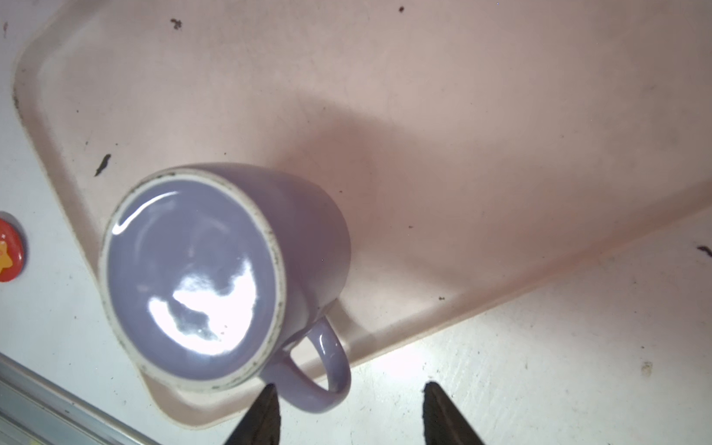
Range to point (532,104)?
~0.156 meters.
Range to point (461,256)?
~0.166 meters.
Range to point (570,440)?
~0.166 meters.
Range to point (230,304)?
~0.096 meters.
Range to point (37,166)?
~0.211 meters.
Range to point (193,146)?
~0.187 meters.
